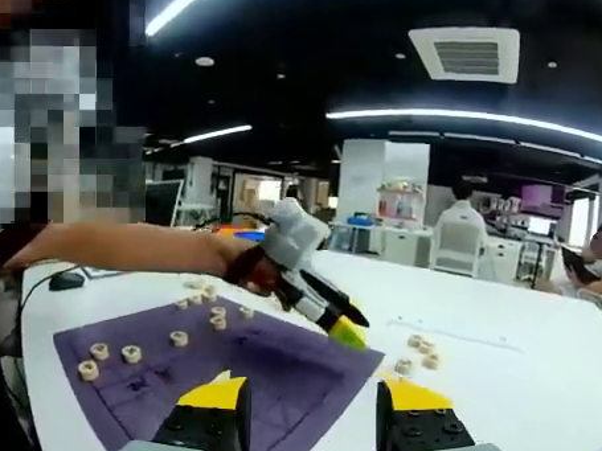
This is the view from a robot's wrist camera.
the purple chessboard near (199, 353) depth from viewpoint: 0.34 m
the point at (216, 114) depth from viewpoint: 4.53 m
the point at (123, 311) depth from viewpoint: 0.43 m
